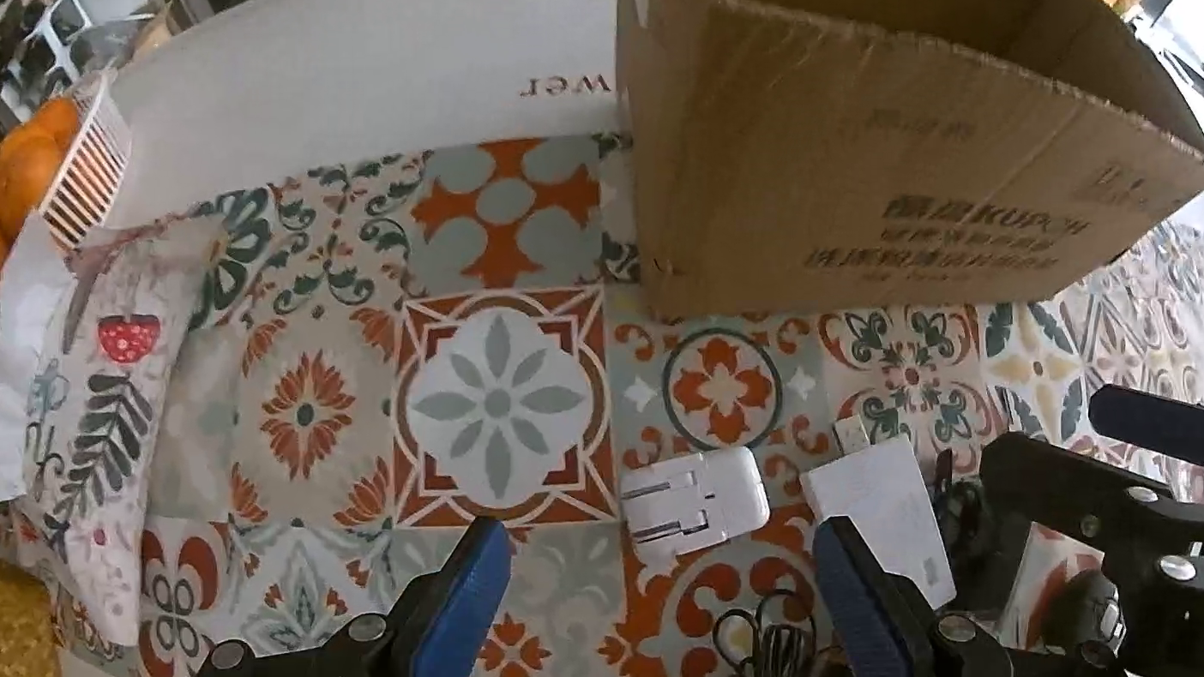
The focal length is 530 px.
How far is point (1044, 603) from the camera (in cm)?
20.2
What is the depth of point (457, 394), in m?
0.21
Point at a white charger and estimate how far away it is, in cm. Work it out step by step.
Location: (683, 504)
Opposite edges: (626, 521), (763, 481)
Apparent size = sqrt((763 - 626)**2 + (521 - 481)**2) = 143 px
True size ~ 4.5 cm
Distance from the camera = focal length * true size / apparent size = 530 * 4.5 / 143 = 16.7 cm
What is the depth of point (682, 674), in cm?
18.4
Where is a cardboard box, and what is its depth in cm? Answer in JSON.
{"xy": [879, 98], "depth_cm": 9.8}
